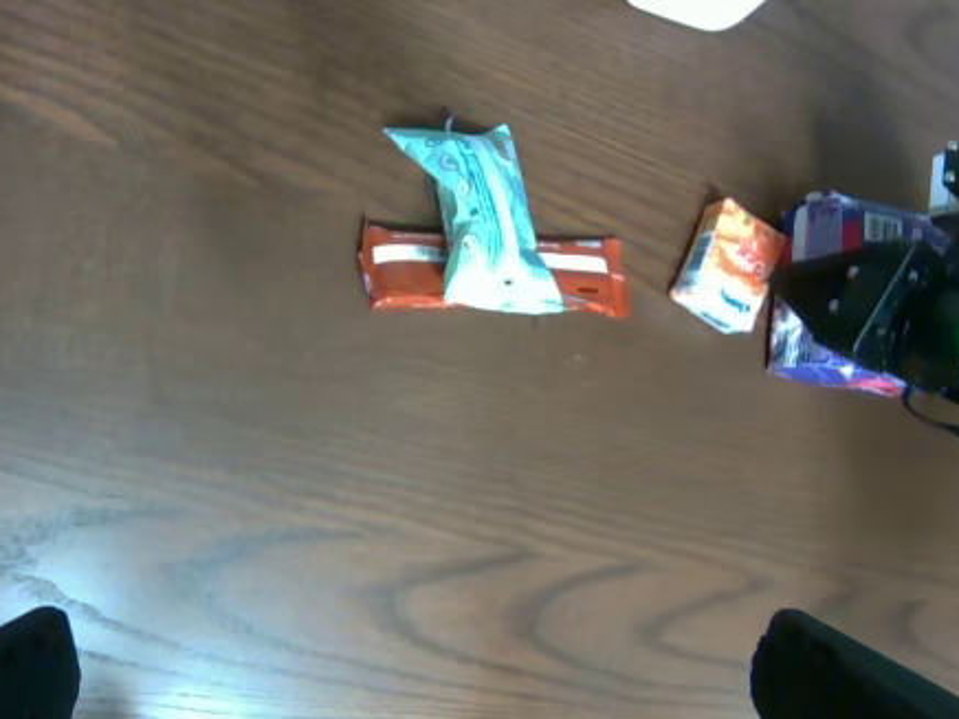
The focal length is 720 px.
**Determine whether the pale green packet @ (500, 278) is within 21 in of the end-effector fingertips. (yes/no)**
yes

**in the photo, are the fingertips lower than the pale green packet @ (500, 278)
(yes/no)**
yes

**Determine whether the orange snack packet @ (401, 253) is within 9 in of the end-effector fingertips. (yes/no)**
no

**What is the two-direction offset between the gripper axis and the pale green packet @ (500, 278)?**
right 1.9 in, down 1.5 in

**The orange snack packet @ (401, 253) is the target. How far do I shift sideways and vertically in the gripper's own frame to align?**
left 0.2 in, down 1.3 in

